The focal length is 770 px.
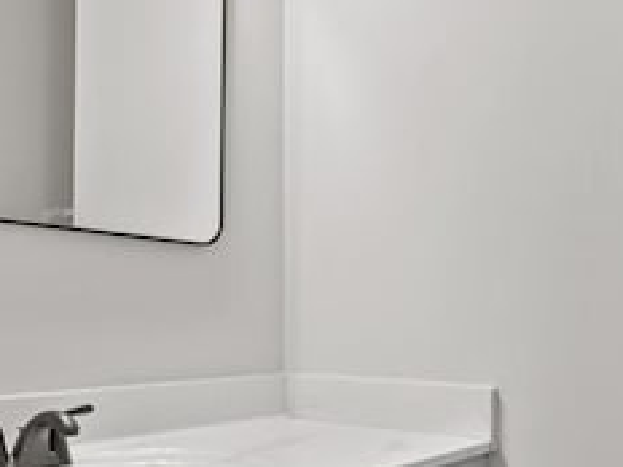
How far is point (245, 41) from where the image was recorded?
1895mm

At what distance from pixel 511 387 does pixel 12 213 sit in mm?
980

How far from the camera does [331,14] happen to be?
188 centimetres

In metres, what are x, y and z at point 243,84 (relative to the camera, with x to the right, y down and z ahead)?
(-0.15, -0.34, 1.88)

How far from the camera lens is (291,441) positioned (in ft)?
4.77

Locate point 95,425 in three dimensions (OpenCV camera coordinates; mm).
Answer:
(-410, 372, 1457)

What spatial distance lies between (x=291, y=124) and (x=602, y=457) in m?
1.08

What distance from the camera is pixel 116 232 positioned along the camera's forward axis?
1574mm

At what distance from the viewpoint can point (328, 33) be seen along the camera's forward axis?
74.0 inches

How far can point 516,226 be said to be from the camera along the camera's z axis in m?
1.48

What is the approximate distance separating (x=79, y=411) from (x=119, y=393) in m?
0.21

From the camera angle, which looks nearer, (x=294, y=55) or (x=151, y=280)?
(x=151, y=280)

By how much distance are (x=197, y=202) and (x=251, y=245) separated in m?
0.18

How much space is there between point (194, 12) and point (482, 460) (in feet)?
3.75

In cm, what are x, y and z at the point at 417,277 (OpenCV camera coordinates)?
(23, 10, 162)

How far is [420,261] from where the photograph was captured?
5.33ft

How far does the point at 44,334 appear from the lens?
143 centimetres

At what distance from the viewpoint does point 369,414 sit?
1648 mm

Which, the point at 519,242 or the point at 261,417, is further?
the point at 261,417

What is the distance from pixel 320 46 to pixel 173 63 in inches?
14.3
